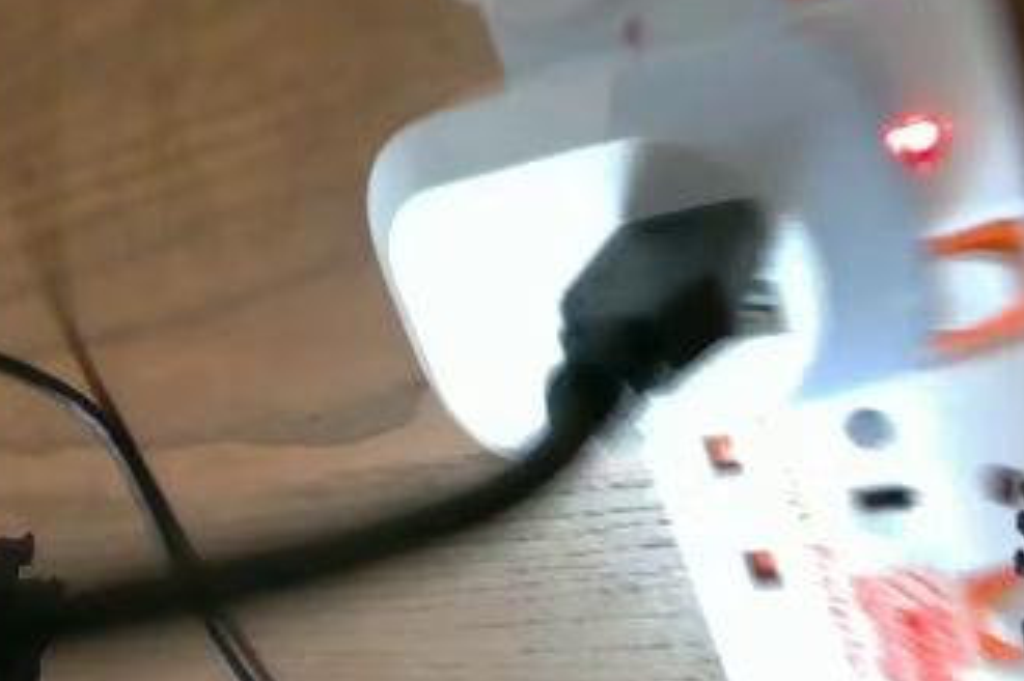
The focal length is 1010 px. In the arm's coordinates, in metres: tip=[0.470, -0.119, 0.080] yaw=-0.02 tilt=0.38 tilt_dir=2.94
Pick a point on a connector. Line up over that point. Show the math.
Connector: pixel (652, 300)
Where the gripper would land: (692, 243)
Offset right in the picture ≈ 0.011 m (measured in the arm's xy plane; from this camera angle, the point appears left of the landing spot)
Offset up in the picture ≈ 0.029 m (measured in the arm's xy plane; from this camera angle, the point appears below the landing spot)
Picture right, in the arm's axes = (cos(yaw), sin(yaw)) = (cos(-0.02), sin(-0.02)) = (1.000, -0.020)
Picture up, in the arm's axes = (-sin(yaw), cos(yaw)) = (0.020, 1.000)
Move = offset right * picture right + offset up * picture up = 0.011 * (1.000, -0.020) + 0.029 * (0.020, 1.000) = (0.012, 0.029) m
Goal = tip + move = (0.470, -0.119) + (0.012, 0.029) = (0.482, -0.090) m
Length of the move = sqrt(0.012^2 + 0.029^2) = 0.031 m
Lined up already (within 0.02 m)? 0.031 >= 0.02, so no
